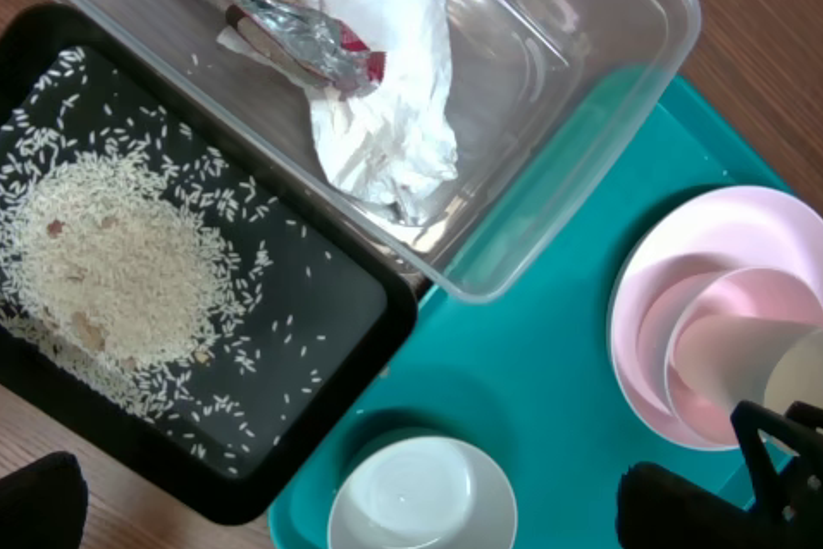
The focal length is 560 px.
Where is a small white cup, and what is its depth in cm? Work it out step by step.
Location: (424, 511)
Opposite edges: (331, 515), (515, 515)
Size in the image = 515 - 331 = 184 px
Real size ≈ 11.8 cm
Depth = focal length * real size / size in the image = 560 * 11.8 / 184 = 35.9 cm
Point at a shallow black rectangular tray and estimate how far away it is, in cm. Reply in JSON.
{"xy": [52, 28], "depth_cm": 31.5}
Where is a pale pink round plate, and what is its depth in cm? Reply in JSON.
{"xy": [744, 226], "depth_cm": 38.7}
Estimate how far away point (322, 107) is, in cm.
31.3
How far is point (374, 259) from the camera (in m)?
0.362
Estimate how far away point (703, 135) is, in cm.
38.0
